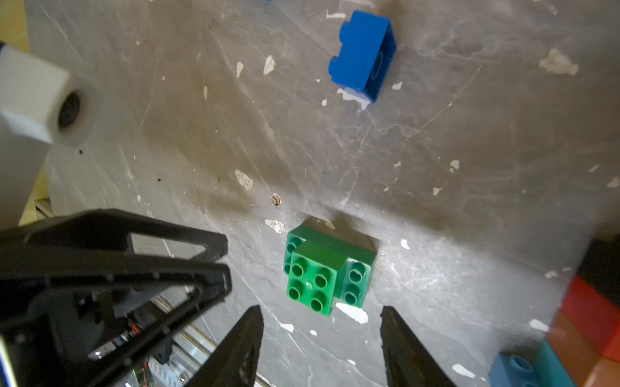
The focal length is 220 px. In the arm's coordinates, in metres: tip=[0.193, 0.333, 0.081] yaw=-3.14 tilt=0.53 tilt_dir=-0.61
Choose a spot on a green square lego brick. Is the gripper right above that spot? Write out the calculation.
Green square lego brick: at (317, 262)
Spot straight below the gripper: (354, 264)
Error right in the image ≈ -0.018 m
Error up in the image ≈ 0.005 m
Image right, in the arm's axes = (cos(yaw), sin(yaw)) = (cos(-3.14), sin(-3.14)) = (-1.000, -0.002)
Image up, in the arm's axes = (-sin(yaw), cos(yaw)) = (0.002, -1.000)
Move = error right × image right + error up × image up = -0.018 × (-1.000, -0.002) + 0.005 × (0.002, -1.000) = (0.018, -0.005) m
Target = tip + move = (0.193, 0.333) + (0.018, -0.005) = (0.211, 0.328) m
Distance to move = √(0.018² + (-0.005)²) = 0.019 m
Lined up (within 0.02 m)? 0.019 < 0.02, so yes
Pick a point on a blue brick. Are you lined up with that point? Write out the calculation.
Blue brick: at (358, 69)
Spot straight below the gripper: (354, 264)
Error right in the image ≈ 0.002 m
Error up in the image ≈ 0.106 m
Image right, in the arm's axes = (cos(yaw), sin(yaw)) = (cos(-3.14), sin(-3.14)) = (-1.000, -0.002)
Image up, in the arm's axes = (-sin(yaw), cos(yaw)) = (0.002, -1.000)
Move = error right × image right + error up × image up = 0.002 × (-1.000, -0.002) + 0.106 × (0.002, -1.000) = (-0.002, -0.106) m
Target = tip + move = (0.193, 0.333) + (-0.002, -0.106) = (0.191, 0.227) m
Distance to move = √((-0.002)² + (-0.106)²) = 0.106 m
Lined up (within 0.02 m)? 0.106 ≥ 0.02, so no
